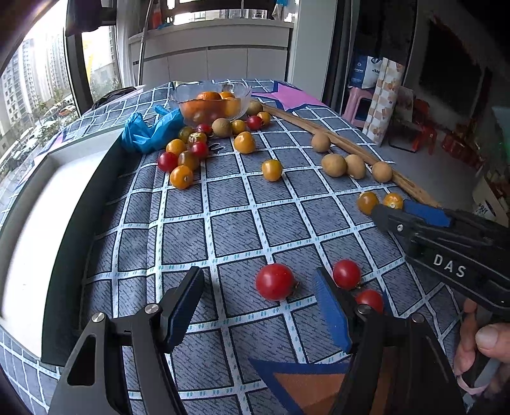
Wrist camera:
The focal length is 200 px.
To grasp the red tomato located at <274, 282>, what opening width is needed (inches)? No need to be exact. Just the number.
1
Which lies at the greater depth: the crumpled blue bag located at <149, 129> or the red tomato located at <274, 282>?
crumpled blue bag
